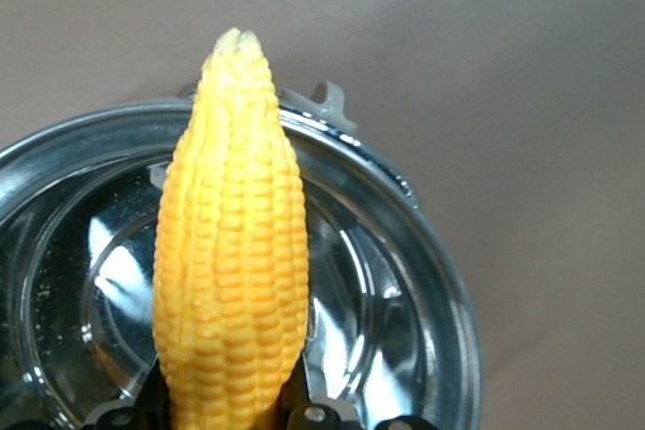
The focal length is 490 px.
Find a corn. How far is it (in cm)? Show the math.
Position in the image: (230, 270)
Edge pixels: (155, 261), (306, 265)
Size in the image = √((306 − 155)² + (265 − 261)²) = 151 px
Real size ≈ 4.0 cm
Depth = focal length × real size ÷ size in the image = 490 × 4.0 ÷ 151 = 13.0 cm
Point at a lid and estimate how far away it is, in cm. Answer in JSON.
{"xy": [45, 204], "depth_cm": 19.1}
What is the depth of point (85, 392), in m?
0.241
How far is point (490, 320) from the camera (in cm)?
32.9
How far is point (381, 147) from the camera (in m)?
0.307
